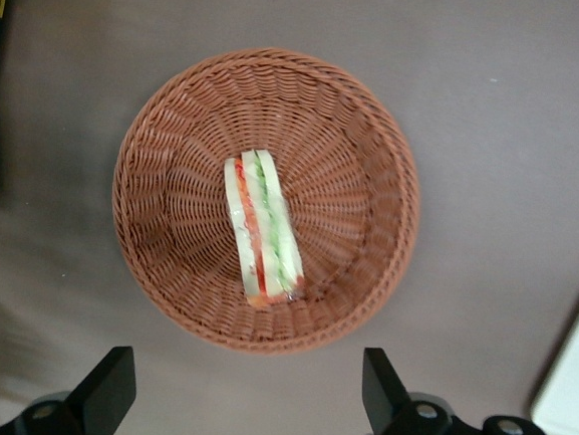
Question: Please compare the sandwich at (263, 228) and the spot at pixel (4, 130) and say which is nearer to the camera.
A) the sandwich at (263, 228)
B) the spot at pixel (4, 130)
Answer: A) the sandwich at (263, 228)

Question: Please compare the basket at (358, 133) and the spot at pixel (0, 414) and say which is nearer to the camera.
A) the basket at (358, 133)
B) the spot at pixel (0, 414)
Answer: A) the basket at (358, 133)

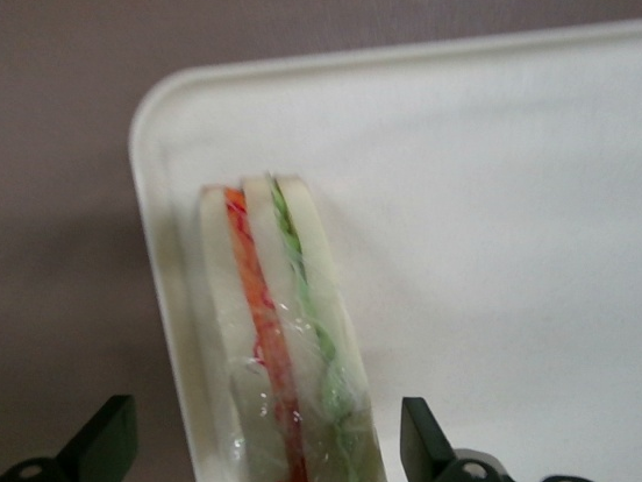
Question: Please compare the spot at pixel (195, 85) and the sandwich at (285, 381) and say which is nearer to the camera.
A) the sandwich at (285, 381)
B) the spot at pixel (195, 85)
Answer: A) the sandwich at (285, 381)

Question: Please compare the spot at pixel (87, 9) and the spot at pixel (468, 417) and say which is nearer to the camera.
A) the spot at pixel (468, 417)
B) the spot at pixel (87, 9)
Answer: B) the spot at pixel (87, 9)

